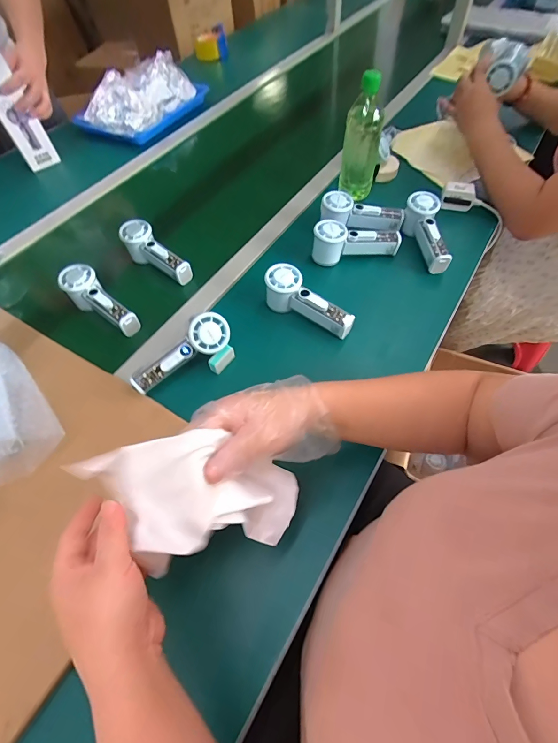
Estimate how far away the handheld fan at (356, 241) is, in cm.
61.4
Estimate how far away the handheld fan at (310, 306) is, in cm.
55.1
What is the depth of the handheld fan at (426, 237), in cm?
62.3
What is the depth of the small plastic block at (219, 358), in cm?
50.9
